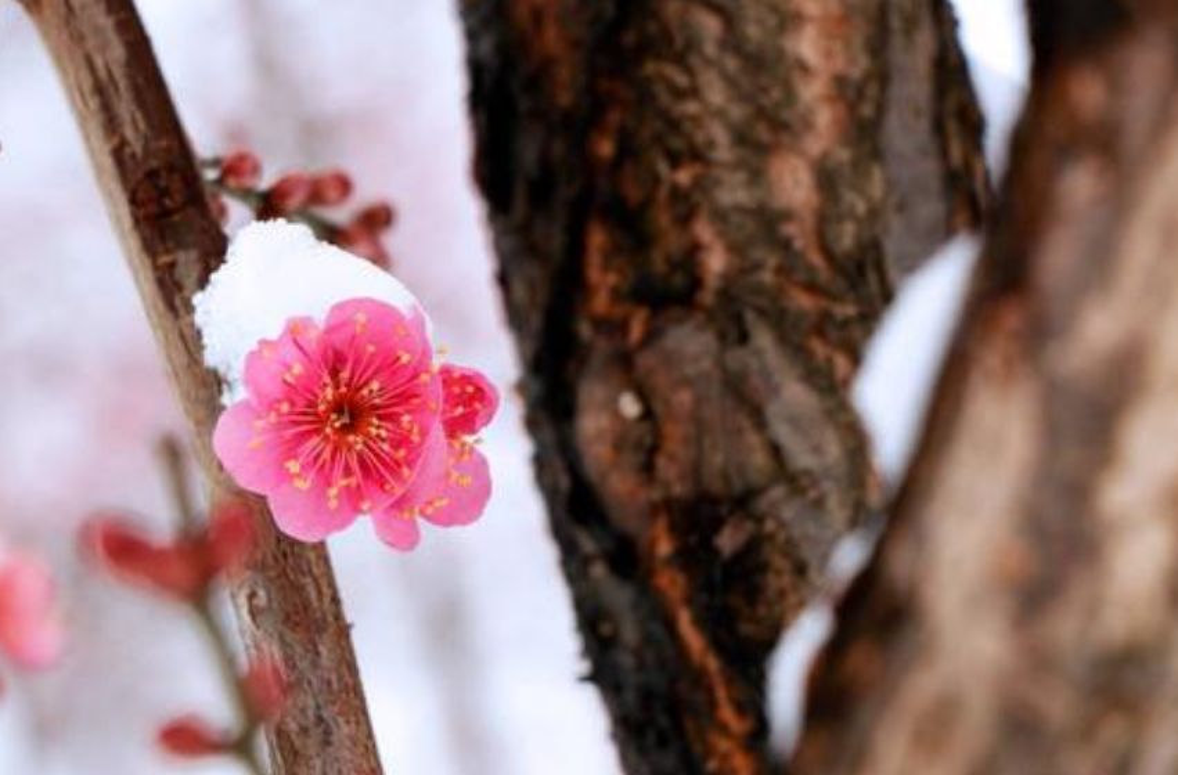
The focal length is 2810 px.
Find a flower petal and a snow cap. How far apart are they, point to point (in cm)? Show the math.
Flower petal: at (379, 332), depth ≈ 30.6 cm
Snow cap: at (281, 292), depth ≈ 30.5 cm
Gap across the image ≈ 1.1 cm
Depth gap = 30.6 − 30.5 = 0.1 cm
Straight-line distance = √(gap across the image² + depth gap²) = √(1.1² + 0.1²) = 1.1 cm
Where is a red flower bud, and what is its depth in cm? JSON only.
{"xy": [148, 559], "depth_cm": 22.9}
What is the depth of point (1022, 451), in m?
0.222
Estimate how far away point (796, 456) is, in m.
0.288
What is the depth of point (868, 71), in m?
0.286
